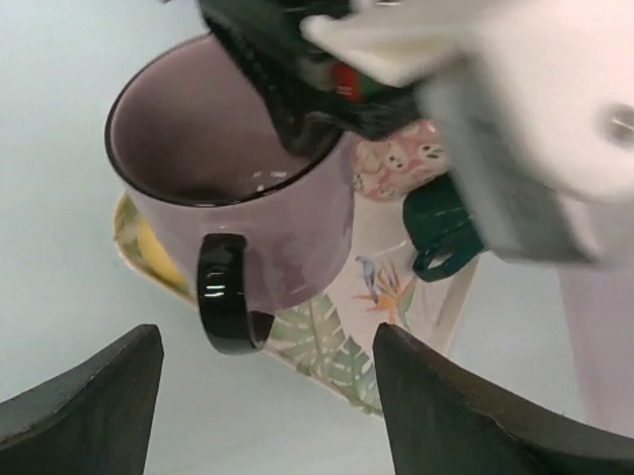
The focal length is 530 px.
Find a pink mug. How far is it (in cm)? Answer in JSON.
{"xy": [251, 219], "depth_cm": 17.5}
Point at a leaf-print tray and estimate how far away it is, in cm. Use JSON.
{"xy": [323, 337], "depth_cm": 44.4}
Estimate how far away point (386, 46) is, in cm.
10.6
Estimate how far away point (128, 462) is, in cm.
11.7
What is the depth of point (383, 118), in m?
0.125
